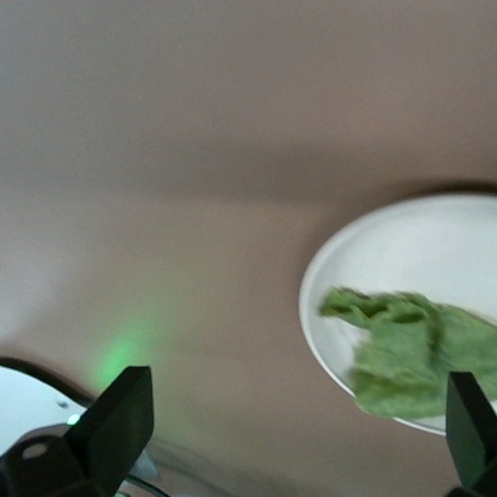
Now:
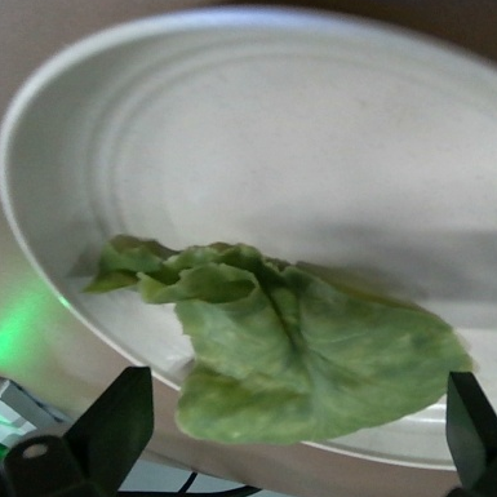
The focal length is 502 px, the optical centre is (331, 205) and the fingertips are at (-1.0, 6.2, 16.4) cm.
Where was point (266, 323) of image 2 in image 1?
[424, 338]
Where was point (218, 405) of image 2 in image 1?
[381, 392]
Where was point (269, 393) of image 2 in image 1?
[410, 385]
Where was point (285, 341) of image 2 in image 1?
[429, 351]
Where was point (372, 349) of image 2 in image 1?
[478, 357]
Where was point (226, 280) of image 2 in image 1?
[406, 312]
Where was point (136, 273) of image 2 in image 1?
[348, 306]
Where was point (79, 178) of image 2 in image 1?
[346, 261]
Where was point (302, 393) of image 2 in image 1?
[432, 385]
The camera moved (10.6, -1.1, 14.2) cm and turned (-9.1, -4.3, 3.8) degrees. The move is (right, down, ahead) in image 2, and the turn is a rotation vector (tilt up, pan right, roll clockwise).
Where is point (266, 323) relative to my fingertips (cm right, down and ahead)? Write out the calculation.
In image 1: (424, 338)
Lens distortion: small
Without the rotation = (424, 338) rotated by (9.1, 4.3, -3.8) degrees = (466, 249)
Shift in x = 466 - 266 = 200 px
Pixels from centre = 466 - 331 = 135 px
Depth = (focal length * move right - pixels from centre * move ahead) / shift = (502 * 10.6 - 135 * 14.2) / 200 = (5321.2 - 1917) / 200 = 3404.2 / 200 = 17.0 cm
Right of the camera = (x - centre x) * depth / focal length = (266 - 331) * 17.0 / 502 = -2.2 cm
Down from the camera = (y - centre y) * depth / focal length = (323 - 205) * 17.0 / 502 = 4.0 cm
From the fingertips = (right, down, depth) - fingertips = (-2.2, 4.0, 17.0) - (-1.0, 6.2, 16.4) = (-1.2, -2.2, 0.6) cm
Would the fingertips close on that exact spot? no
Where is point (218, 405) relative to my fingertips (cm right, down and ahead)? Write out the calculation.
In image 1: (381, 392)
Lens distortion: small
Without the rotation = (381, 392) rotated by (9.1, 4.3, -3.8) degrees = (426, 302)
Shift in x = 426 - 218 = 208 px
Pixels from centre = 426 - 331 = 95 px
Depth = (focal length * move right - pixels from centre * move ahead) / shift = (502 * 10.6 - 95 * 14.2) / 208 = (5321.2 - 1349) / 208 = 3972.2 / 208 = 19.1 cm
Right of the camera = (x - centre x) * depth / focal length = (218 - 331) * 19.1 / 502 = -4.3 cm
Down from the camera = (y - centre y) * depth / focal length = (405 - 205) * 19.1 / 502 = 7.6 cm
From the fingertips = (right, down, depth) - fingertips = (-4.3, 7.6, 19.1) - (-1.0, 6.2, 16.4) = (-3.3, 1.4, 2.7) cm
Would the fingertips close on that exact spot? no
